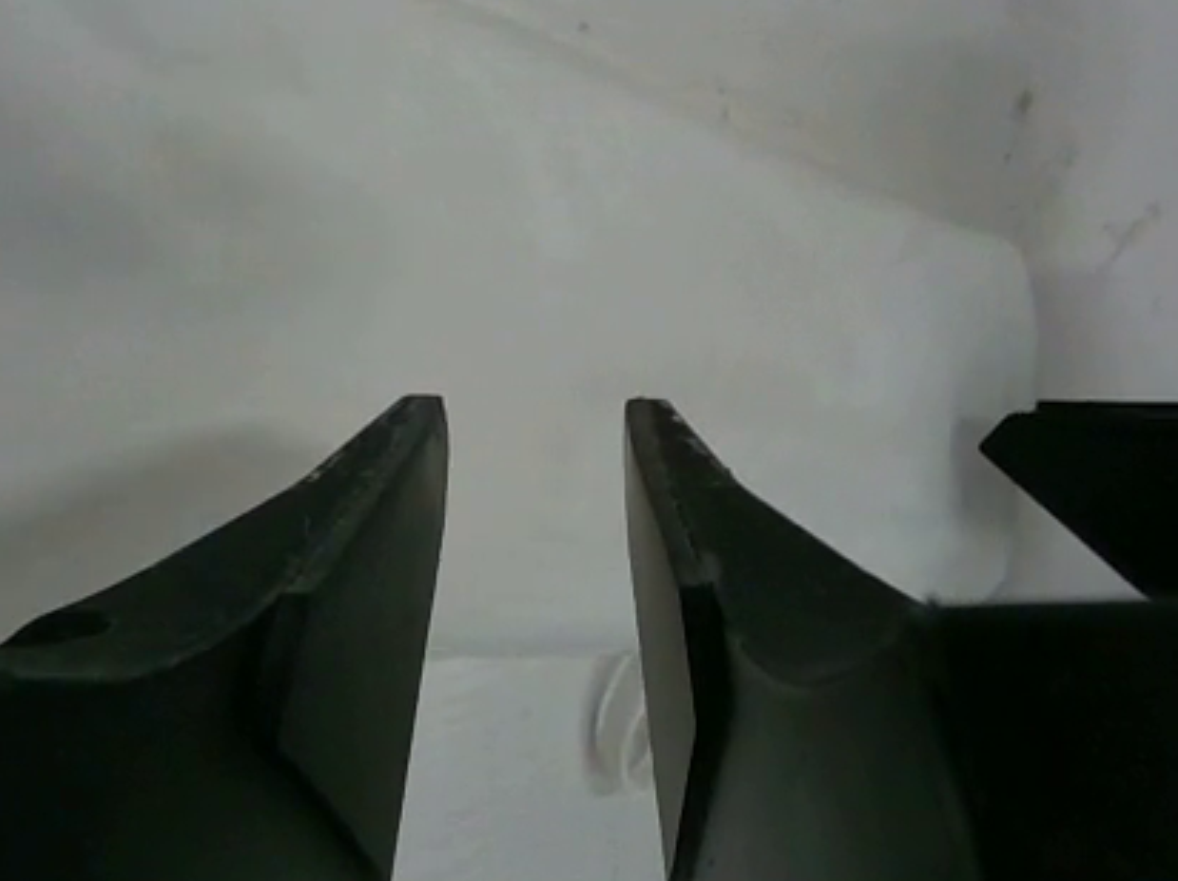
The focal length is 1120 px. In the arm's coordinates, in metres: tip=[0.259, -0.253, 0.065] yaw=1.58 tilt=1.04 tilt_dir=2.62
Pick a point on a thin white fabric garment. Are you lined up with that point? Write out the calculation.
Thin white fabric garment: at (86, 192)
Spot straight below the gripper: (330, 389)
Error right in the image ≈ -0.040 m
Error up in the image ≈ 0.032 m
Image right, in the arm's axes = (cos(yaw), sin(yaw)) = (cos(1.58), sin(1.58)) = (-0.009, 1.000)
Image up, in the arm's axes = (-sin(yaw), cos(yaw)) = (-1.000, -0.009)
Move = error right · image right + error up · image up = -0.040 · (-0.009, 1.000) + 0.032 · (-1.000, -0.009) = (-0.032, -0.040) m
Target = tip + move = (0.259, -0.253) + (-0.032, -0.040) = (0.227, -0.293) m
Length of the move = √((-0.032)² + (-0.040)²) = 0.051 m
Lined up (within 0.02 m)? 0.051 ≥ 0.02, so no
